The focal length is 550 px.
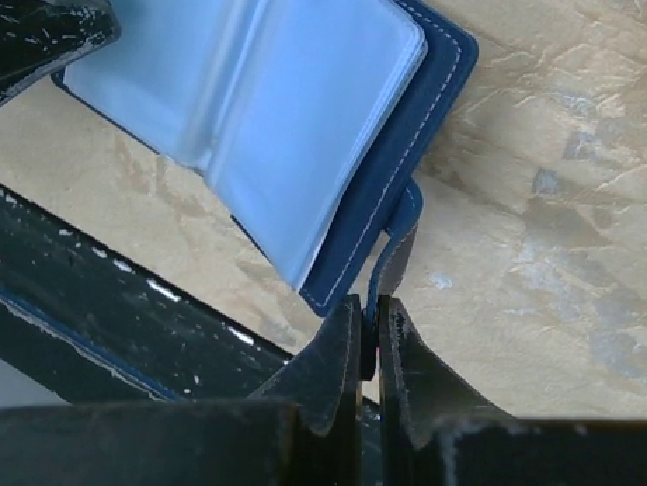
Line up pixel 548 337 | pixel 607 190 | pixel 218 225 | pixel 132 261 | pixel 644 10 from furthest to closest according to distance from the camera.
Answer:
pixel 132 261, pixel 218 225, pixel 548 337, pixel 607 190, pixel 644 10

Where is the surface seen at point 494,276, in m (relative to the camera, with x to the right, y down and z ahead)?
(0.062, 0.012, 0.194)

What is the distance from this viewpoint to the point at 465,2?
0.162m

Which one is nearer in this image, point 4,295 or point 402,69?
point 402,69

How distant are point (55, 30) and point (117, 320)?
15.4cm

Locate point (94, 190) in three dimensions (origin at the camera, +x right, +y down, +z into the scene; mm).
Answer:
(-103, -24, 259)

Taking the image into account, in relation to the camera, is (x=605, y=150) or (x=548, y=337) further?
(x=548, y=337)

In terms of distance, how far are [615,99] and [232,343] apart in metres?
0.188

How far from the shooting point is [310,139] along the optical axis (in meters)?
0.172

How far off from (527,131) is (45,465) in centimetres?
16.5

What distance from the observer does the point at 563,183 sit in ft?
0.560

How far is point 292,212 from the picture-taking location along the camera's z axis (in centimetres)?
18.1

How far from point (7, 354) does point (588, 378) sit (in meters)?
0.311

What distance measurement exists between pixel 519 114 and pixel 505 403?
11.5 centimetres

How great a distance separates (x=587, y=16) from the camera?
0.149m

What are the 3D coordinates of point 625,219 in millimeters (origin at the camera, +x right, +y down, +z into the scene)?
(96, -7, 167)

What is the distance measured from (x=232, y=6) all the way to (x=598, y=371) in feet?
0.589

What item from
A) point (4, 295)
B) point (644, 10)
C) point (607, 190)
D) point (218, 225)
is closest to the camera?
point (644, 10)

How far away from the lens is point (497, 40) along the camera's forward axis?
16.2 centimetres

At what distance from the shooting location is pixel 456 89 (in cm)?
14.2

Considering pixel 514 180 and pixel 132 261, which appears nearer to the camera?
pixel 514 180

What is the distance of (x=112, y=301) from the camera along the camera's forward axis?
0.925 ft

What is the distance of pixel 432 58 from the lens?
0.466 ft
